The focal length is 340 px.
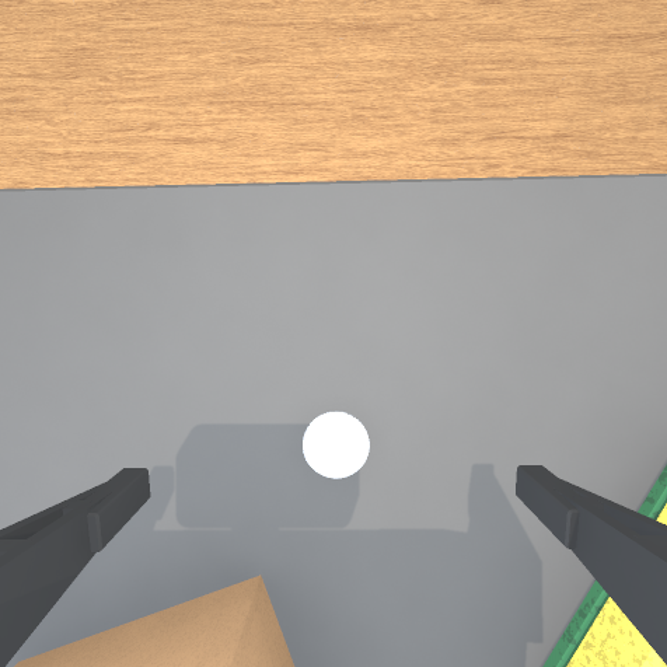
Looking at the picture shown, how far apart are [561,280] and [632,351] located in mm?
37

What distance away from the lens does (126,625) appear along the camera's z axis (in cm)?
12.3

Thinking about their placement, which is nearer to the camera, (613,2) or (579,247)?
(579,247)

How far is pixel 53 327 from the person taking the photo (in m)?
0.129

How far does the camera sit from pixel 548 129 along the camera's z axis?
3.325 ft

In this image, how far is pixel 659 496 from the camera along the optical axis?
0.119 m

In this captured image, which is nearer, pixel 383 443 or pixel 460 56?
pixel 383 443

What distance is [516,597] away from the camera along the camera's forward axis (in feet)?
0.405

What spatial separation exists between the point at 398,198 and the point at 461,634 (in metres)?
0.166

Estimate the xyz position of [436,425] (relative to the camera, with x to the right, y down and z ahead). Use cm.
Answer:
(3.9, 3.5, 12.6)

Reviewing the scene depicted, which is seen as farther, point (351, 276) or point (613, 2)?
point (613, 2)

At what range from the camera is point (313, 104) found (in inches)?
40.43

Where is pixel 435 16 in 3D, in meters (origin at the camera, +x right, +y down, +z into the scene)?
(0.305, -0.943, 1.029)

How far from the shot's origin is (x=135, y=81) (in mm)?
1037

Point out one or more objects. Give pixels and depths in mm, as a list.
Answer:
- coin [335,444]: 124 mm

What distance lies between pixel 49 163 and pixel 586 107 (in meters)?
1.618

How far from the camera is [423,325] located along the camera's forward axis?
127 mm

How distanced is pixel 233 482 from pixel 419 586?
0.081 m
